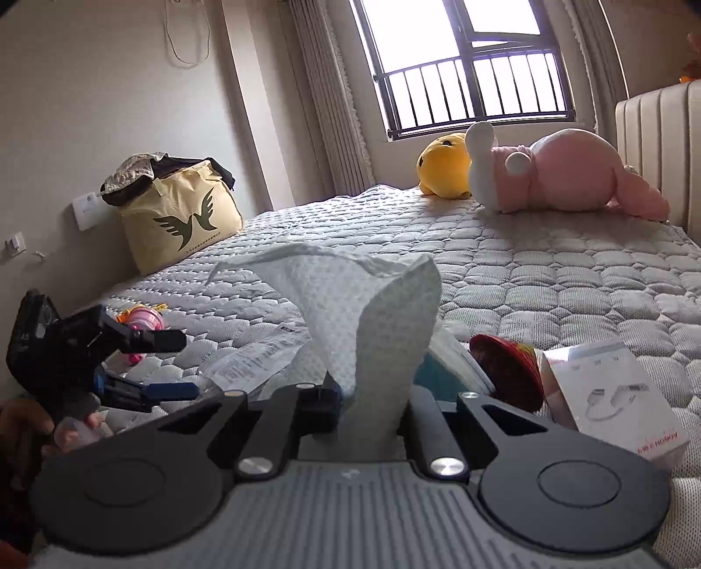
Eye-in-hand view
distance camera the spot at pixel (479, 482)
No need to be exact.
0.05m.

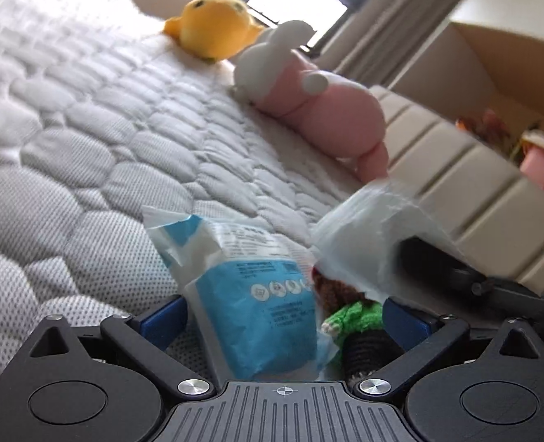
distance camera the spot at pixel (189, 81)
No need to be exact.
0.53m.

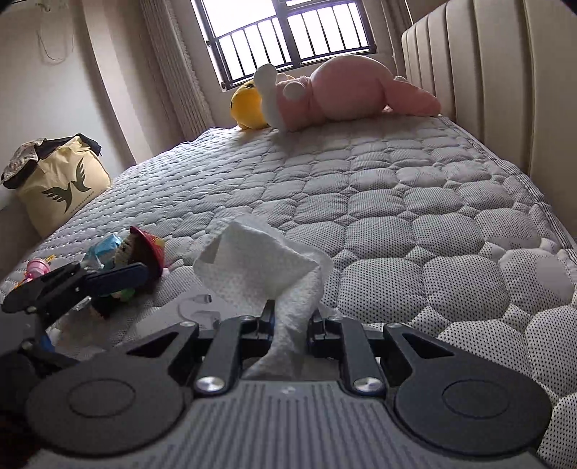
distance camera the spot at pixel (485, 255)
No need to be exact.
0.19m.

